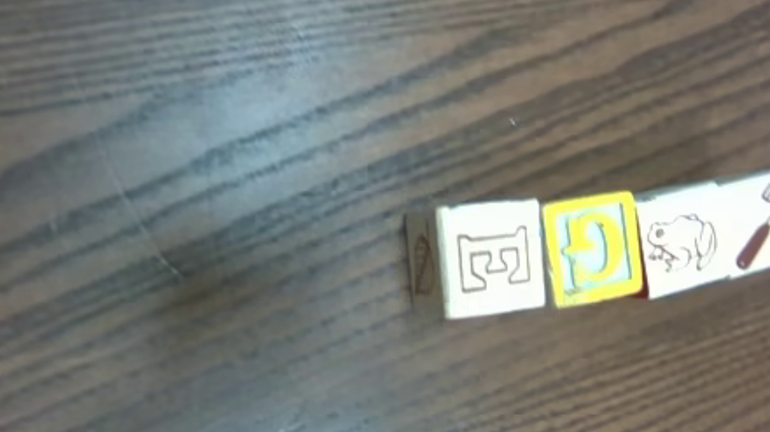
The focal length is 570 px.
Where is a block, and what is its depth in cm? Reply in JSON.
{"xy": [590, 228], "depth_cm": 15.8}
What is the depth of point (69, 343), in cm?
15.6
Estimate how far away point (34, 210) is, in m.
0.152
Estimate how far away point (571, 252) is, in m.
0.156
